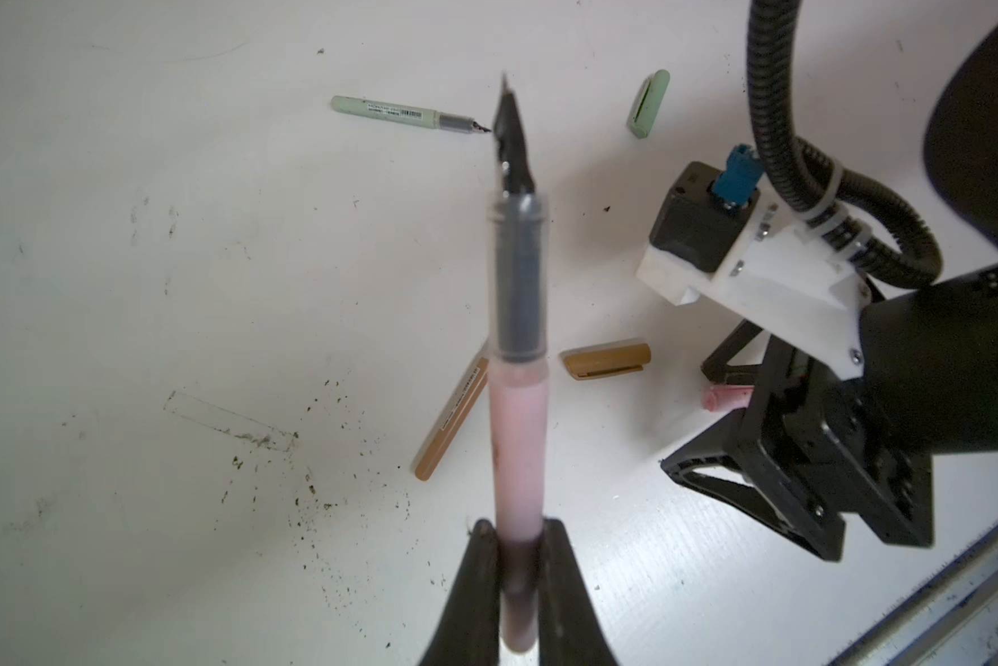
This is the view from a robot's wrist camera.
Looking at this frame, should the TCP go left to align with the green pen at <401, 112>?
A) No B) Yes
B) Yes
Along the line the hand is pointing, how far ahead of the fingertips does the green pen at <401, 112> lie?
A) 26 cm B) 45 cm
A) 26 cm
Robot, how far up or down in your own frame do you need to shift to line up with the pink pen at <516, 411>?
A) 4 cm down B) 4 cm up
B) 4 cm up
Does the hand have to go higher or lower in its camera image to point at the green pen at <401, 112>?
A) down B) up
B) up
